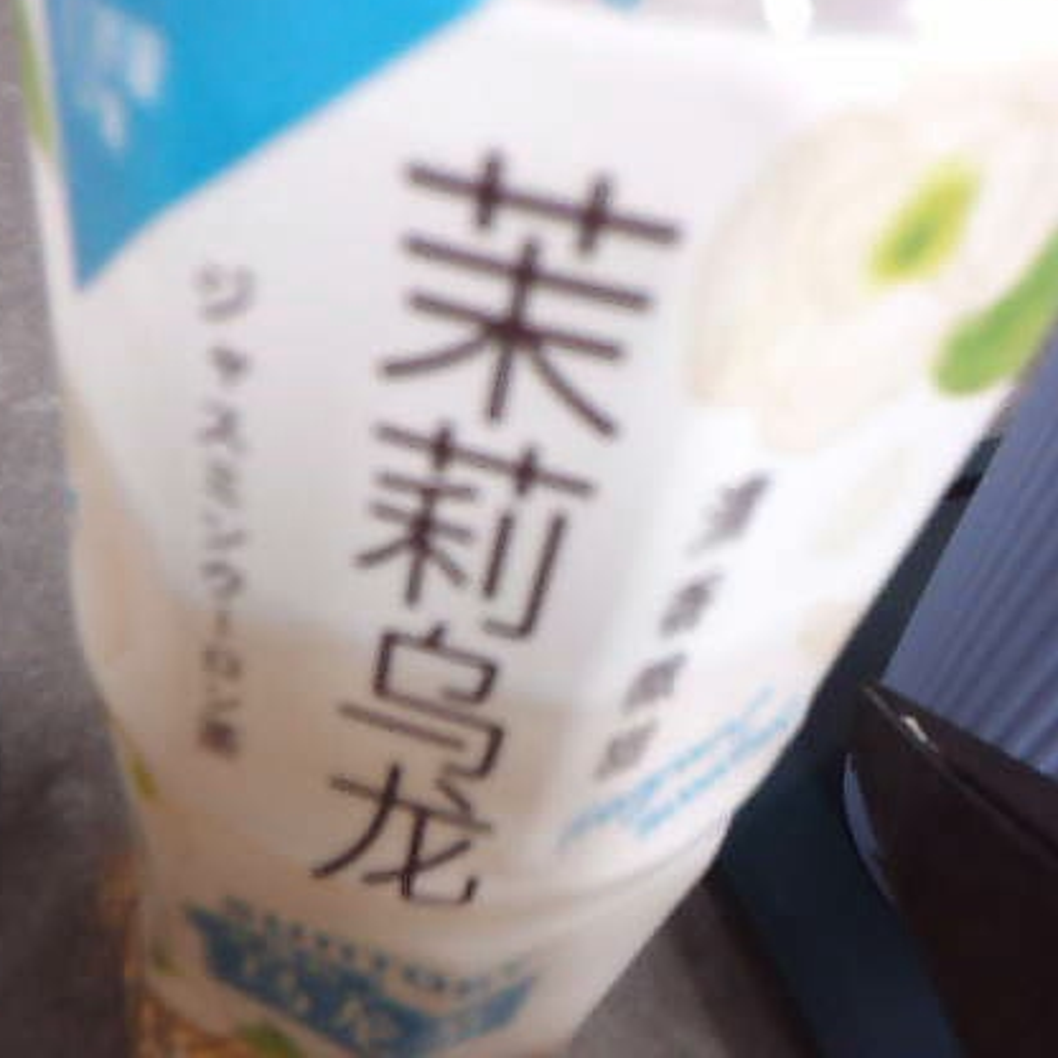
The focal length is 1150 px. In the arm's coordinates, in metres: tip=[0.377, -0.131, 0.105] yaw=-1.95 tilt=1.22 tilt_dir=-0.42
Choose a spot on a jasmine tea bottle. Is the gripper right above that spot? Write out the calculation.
Jasmine tea bottle: pixel (484, 471)
Spot straight below the gripper: below the picture
Offset right in the picture ~ -0.004 m
Offset up in the picture ~ -0.028 m, after correcting for the viewing angle (in raw pixels, the point is above the landing spot)
Picture right, in the arm's axes = (cos(yaw), sin(yaw)) = (cos(-1.95), sin(-1.95)) = (-0.370, -0.929)
Picture up, in the arm's axes = (-sin(yaw), cos(yaw)) = (0.929, -0.370)
Move = offset right * picture right + offset up * picture up = -0.004 * (-0.370, -0.929) + (-0.028) * (0.929, -0.370) = (-0.025, 0.014) m
Target = tip + move = (0.377, -0.131) + (-0.025, 0.014) = (0.352, -0.117) m
Length of the move = sqrt((-0.025)**2 + 0.014**2) = 0.029 m
Lined up (within 0.02 m)? 0.029 >= 0.02, so no
